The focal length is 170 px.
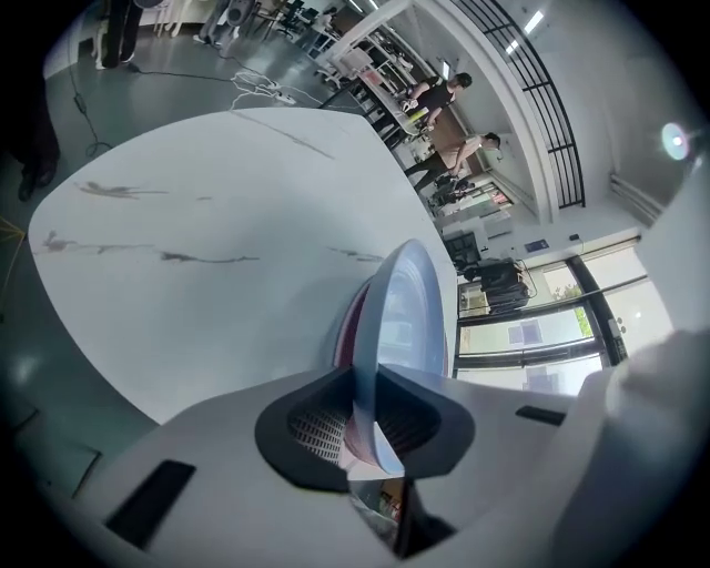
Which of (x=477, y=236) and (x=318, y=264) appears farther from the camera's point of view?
(x=477, y=236)

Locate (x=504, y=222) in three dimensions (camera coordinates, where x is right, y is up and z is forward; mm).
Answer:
(3502, 1445, 3124)

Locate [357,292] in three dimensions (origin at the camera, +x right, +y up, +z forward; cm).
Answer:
(0.1, -1.2, 21.7)

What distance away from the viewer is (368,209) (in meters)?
0.29

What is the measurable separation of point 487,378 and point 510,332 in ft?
2.84

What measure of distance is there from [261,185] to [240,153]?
0.161 feet

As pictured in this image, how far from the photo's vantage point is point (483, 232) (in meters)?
3.26

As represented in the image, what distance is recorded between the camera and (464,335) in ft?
8.79

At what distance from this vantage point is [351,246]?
22.9 cm

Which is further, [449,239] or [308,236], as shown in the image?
[449,239]

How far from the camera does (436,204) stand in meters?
4.64

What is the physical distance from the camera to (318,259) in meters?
0.19

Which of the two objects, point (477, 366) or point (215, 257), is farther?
point (477, 366)

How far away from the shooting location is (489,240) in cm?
336.3

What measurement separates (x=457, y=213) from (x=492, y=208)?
3.096 ft

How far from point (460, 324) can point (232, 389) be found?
350.4cm

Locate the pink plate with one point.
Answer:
[352,326]

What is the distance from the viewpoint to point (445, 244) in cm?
386.5
